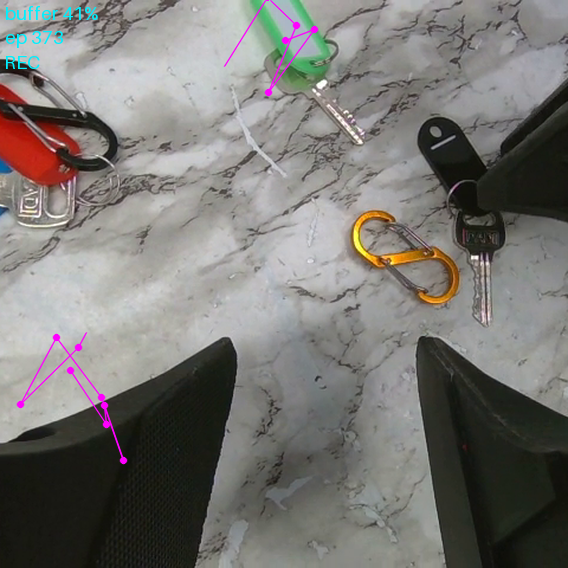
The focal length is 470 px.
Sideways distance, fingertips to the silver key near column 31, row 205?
Left 10.7 centimeters

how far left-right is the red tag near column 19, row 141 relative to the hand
Left 10.8 centimeters

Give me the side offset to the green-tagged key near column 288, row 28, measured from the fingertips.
Left 1.6 centimeters

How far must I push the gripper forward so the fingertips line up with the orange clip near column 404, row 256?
Approximately 5.2 centimeters

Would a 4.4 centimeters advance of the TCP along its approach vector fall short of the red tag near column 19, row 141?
Yes

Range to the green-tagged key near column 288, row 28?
Approximately 18.8 centimeters

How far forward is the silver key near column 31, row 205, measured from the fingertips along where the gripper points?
Approximately 5.0 centimeters

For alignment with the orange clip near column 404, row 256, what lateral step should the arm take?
Right 3.1 centimeters

